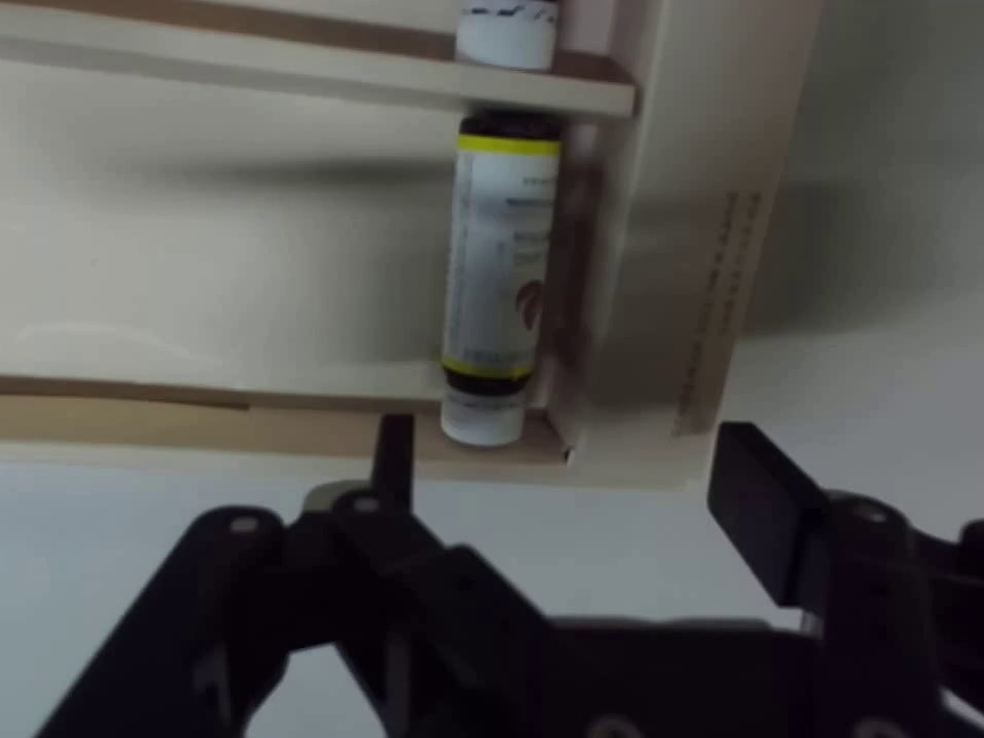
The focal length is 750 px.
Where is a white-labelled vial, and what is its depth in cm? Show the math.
Pixel: (499, 247)
Edge pixels: (476, 446), (513, 111)
Size in pixels = √((513 - 476)² + (446 - 111)²) = 337 px
Real size ≈ 7.8 cm
Distance from the camera = focal length · real size / size in pixels = 750 · 7.8 / 337 = 17.4 cm
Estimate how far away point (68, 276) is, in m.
0.182
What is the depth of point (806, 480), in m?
0.135
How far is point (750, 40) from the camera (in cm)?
15.0
